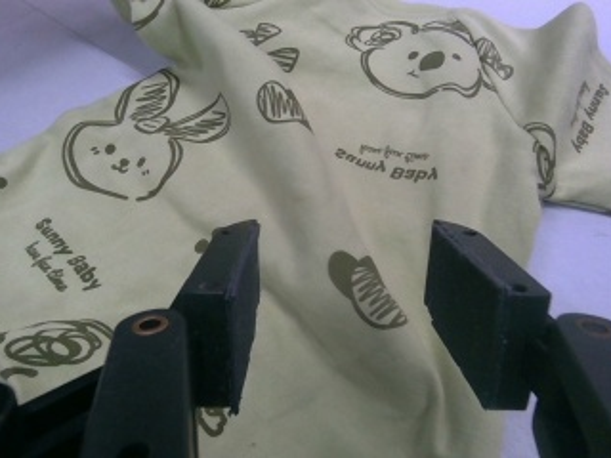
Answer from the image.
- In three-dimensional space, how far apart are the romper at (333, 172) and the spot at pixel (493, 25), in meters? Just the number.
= 0.151
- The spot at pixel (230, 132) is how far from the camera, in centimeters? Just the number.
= 20.9
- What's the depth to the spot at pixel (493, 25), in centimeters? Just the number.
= 25.1
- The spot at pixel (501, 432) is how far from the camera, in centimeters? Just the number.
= 12.1
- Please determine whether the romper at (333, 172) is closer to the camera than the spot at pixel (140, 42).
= yes
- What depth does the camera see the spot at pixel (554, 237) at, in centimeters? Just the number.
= 17.3
